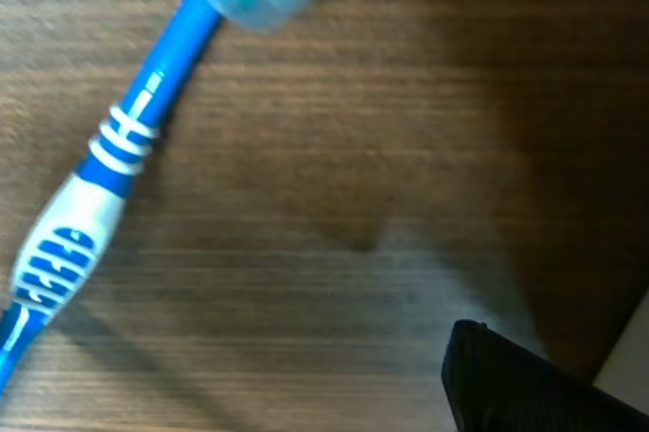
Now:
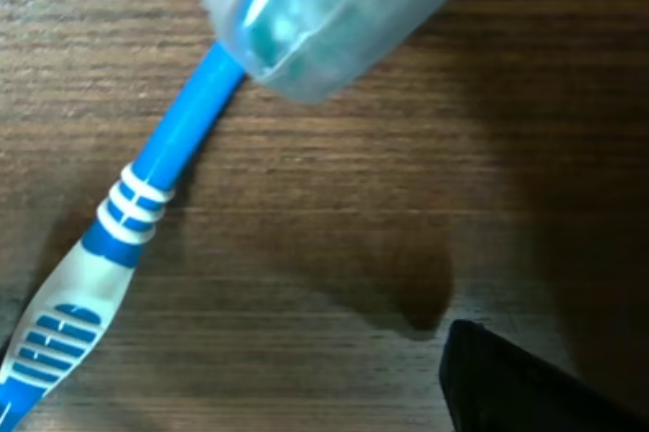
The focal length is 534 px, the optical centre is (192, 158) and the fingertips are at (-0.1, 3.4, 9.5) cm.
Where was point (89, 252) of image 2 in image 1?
[84, 181]
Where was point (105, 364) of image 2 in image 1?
[100, 300]
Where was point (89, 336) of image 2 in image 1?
[84, 260]
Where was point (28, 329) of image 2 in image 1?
[31, 253]
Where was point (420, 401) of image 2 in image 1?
[386, 341]
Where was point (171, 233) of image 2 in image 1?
[156, 173]
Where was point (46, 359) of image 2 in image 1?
[47, 282]
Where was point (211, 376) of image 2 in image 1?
[197, 314]
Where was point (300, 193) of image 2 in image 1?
[271, 135]
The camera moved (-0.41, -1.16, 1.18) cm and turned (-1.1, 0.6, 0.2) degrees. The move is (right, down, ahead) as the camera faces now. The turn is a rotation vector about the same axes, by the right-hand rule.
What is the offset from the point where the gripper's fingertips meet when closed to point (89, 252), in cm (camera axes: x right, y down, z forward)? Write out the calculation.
In image 1: (84, 181)
Lens distortion: small
Without the rotation = (84, 181) rotated by (1.1, -0.6, -0.2) degrees = (78, 171)
Disparity in y = 171 − 252 = -81 px
Pixels from centre = 171 − 158 = 13 px
Depth = (focal length × move down − pixels from centre × move ahead) ÷ disparity = (534 × (-1.16) − 13 × 1.18) ÷ (-81) = (-619.44 − 15.34) ÷ (-81) = -634.78 ÷ (-81) = 7.8 cm
Right of the camera = (x − centre x) × depth ÷ focal length = (89 − 192) × 7.8 ÷ 534 = -1.5 cm
Down from the camera = (y − centre y) × depth ÷ focal length = (252 − 158) × 7.8 ÷ 534 = 1.4 cm
From the fingertips = (right, down, depth) − fingertips = (-1.5, 1.4, 7.8) − (-0.1, 3.4, 9.5) = (-1.4, -2.0, -1.7) cm
Between the fingers? no
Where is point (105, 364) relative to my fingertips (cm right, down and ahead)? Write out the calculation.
In image 1: (100, 300)
Lens distortion: small
Without the rotation = (100, 300) rotated by (1.1, -0.6, -0.2) degrees = (95, 290)
Disparity in y = 290 − 364 = -74 px
Pixels from centre = 290 − 158 = 132 px
Depth = (focal length × move down − pixels from centre × move ahead) ÷ disparity = (534 × (-1.16) − 132 × 1.18) ÷ (-74) = (-619.44 − 155.76) ÷ (-74) = -775.2 ÷ (-74) = 10.5 cm
Right of the camera = (x − centre x) × depth ÷ focal length = (105 − 192) × 10.5 ÷ 534 = -1.7 cm
Down from the camera = (y − centre y) × depth ÷ focal length = (364 − 158) × 10.5 ÷ 534 = 4.1 cm
From the fingertips = (right, down, depth) − fingertips = (-1.7, 4.1, 10.5) − (-0.1, 3.4, 9.5) = (-1.6, 0.7, 1.0) cm
Between the fingers? maybe
